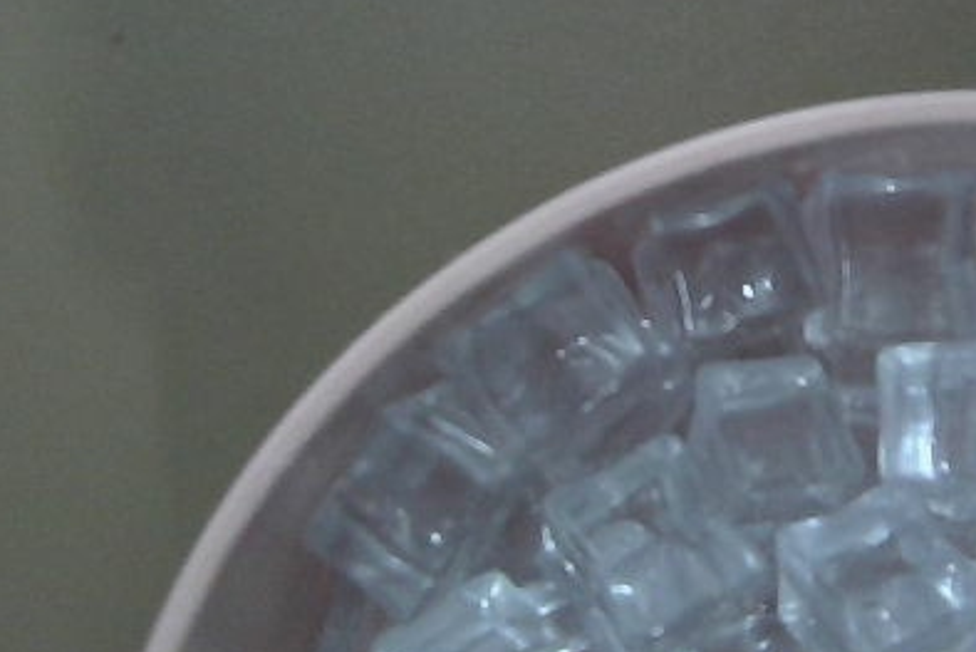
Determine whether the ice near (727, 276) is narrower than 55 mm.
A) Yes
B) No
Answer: A
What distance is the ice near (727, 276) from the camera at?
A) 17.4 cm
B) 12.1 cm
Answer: A
